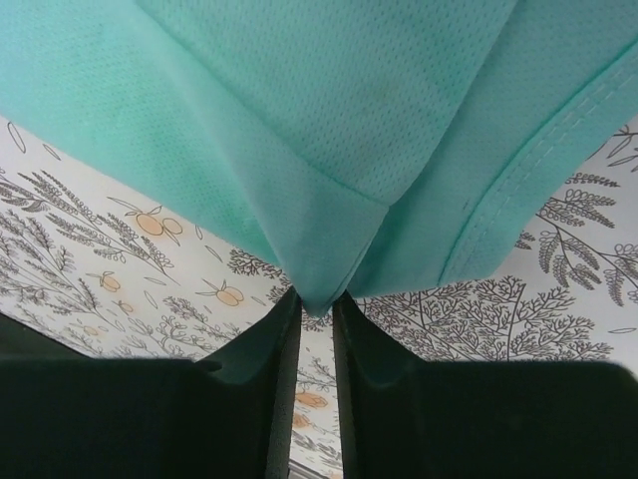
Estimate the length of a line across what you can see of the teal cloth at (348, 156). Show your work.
True size ≈ 14.8 cm
Endpoints: (74, 156), (586, 156)
Size in pixels = 586 − 74 = 512 px
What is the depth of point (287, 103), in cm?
9.2
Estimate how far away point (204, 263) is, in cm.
16.7
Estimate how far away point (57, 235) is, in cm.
18.1
